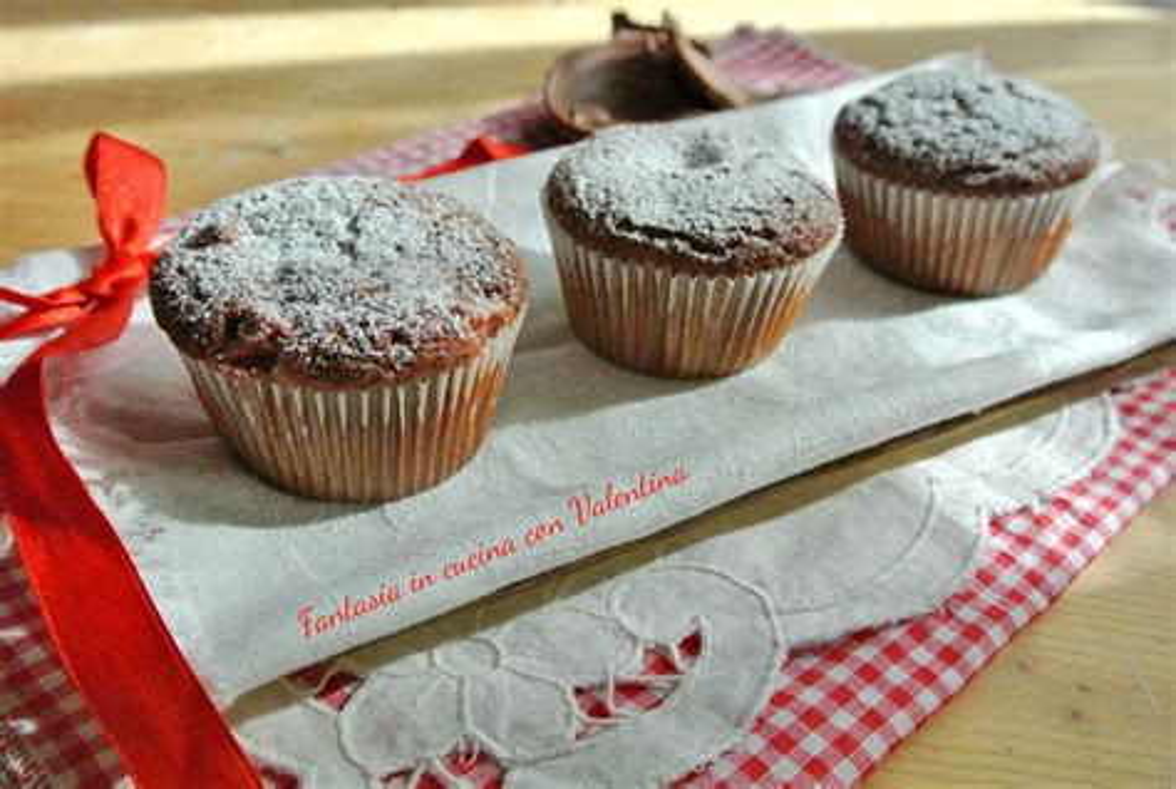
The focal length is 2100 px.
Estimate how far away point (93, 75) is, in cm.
59.0
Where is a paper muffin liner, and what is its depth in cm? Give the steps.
Location: (358, 425)
Edge pixels: (222, 432), (492, 418)
Size in the image = sqrt((492 - 222)^2 + (432 - 418)^2) = 270 px
Physical size: about 5.2 cm
Distance = focal length * physical size / size in the image = 2100 * 5.2 / 270 = 40.4 cm
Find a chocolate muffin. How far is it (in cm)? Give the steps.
Location: (343, 328)
Edge pixels: (155, 274), (502, 378)
Size in the image = sqrt((502 - 155)^2 + (378 - 274)^2) = 362 px
Physical size: about 6.9 cm
Distance = focal length * physical size / size in the image = 2100 * 6.9 / 362 = 40.0 cm
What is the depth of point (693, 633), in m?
0.397
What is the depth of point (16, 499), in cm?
38.9
